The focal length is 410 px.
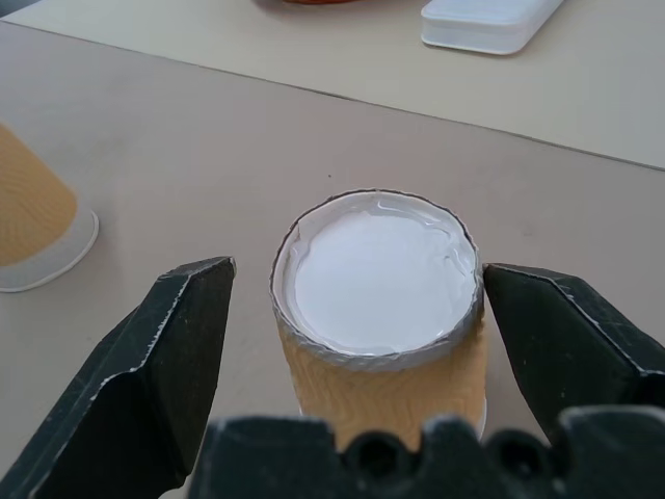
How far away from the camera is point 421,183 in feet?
0.77

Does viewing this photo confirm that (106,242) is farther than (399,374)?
Yes

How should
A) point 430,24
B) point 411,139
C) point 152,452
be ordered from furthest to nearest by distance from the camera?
point 430,24 > point 411,139 > point 152,452

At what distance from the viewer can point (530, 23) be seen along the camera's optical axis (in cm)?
30.3

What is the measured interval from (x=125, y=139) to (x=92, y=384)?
31.5 centimetres

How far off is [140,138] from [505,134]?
0.27 m

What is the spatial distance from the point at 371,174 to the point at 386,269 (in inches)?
6.25

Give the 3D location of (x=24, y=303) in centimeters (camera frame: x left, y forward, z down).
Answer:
(16.5, 22.3, 3.0)

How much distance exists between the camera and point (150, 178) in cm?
28.3

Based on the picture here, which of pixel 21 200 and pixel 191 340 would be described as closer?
pixel 191 340

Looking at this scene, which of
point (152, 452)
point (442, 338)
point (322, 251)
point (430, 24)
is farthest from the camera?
point (430, 24)

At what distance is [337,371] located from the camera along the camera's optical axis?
0.291 feet

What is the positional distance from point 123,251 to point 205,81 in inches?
7.96

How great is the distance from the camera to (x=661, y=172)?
211 millimetres

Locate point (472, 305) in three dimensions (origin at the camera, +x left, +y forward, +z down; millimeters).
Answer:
(-31, 86, 12)

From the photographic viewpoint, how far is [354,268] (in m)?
0.10

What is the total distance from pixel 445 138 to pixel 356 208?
0.565 feet

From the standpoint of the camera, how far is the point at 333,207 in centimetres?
11.1

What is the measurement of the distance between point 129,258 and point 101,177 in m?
0.09

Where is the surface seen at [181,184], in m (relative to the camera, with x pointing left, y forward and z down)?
(0.096, 0.272, -0.042)

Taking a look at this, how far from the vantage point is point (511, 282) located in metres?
0.09

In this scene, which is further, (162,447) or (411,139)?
(411,139)

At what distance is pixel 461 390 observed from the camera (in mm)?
97
